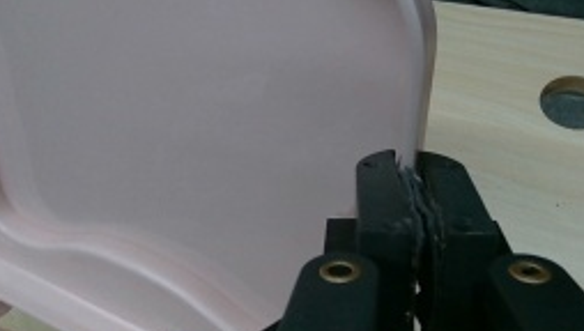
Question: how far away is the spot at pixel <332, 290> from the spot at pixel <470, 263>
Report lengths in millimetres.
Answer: Around 23 mm, point to point.

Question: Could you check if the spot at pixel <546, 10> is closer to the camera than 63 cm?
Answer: No

